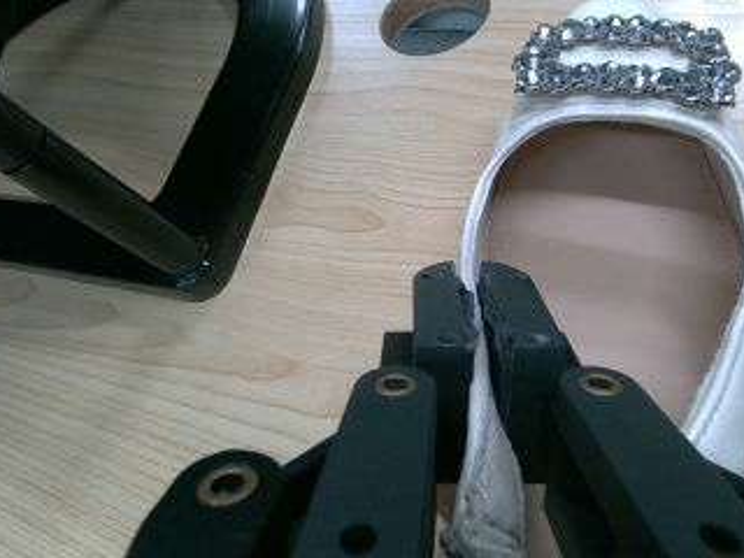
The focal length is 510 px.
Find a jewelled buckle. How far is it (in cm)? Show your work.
Position in the image: (700, 87)
Edges: (523, 49), (738, 65)
Apparent span = √((738 - 523)² + (65 - 49)²) = 216 px
True span ≈ 4.8 cm
Distance = focal length · true span / apparent span = 510 · 4.8 / 216 = 11.3 cm
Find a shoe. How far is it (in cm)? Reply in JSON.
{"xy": [617, 210], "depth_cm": 16.0}
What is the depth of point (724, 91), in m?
0.11
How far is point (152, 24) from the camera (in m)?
0.27
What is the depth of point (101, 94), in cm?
26.0
